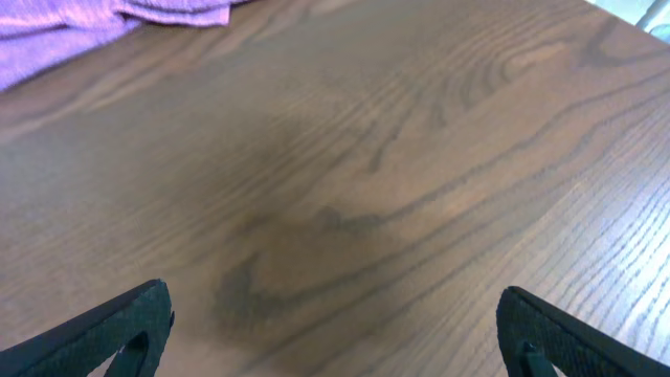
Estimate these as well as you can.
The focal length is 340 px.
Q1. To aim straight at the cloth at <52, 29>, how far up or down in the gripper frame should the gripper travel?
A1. 7.4 centimetres up.

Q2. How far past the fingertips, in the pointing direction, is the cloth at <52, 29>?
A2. 23.7 centimetres.

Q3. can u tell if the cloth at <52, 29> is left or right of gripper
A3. Left.

